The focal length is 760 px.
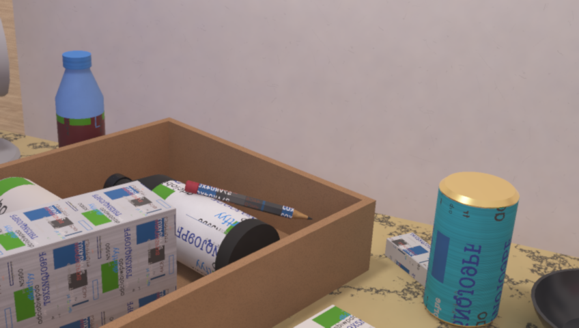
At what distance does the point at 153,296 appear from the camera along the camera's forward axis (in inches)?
24.75

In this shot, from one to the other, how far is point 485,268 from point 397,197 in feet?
1.349

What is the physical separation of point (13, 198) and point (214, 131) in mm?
466

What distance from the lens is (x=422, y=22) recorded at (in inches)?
36.94

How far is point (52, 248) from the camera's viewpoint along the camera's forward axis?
553 millimetres

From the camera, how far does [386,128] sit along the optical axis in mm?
1006

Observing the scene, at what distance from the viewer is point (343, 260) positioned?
694mm

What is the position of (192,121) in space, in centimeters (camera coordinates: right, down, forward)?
(-14.3, -6.3, 112.1)

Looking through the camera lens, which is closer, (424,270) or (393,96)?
(424,270)

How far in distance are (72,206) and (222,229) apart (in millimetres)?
129

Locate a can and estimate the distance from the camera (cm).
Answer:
(470, 248), 61.9 cm

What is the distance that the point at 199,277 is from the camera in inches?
27.61

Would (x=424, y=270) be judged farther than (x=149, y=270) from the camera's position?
Yes

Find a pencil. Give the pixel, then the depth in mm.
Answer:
[244, 201], 706 mm

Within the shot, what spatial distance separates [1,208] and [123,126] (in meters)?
0.513

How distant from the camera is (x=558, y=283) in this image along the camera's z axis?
676 mm

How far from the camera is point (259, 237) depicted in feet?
2.183

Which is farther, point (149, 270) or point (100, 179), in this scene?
point (100, 179)

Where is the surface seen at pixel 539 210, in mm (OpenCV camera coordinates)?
(319, 59, 964)
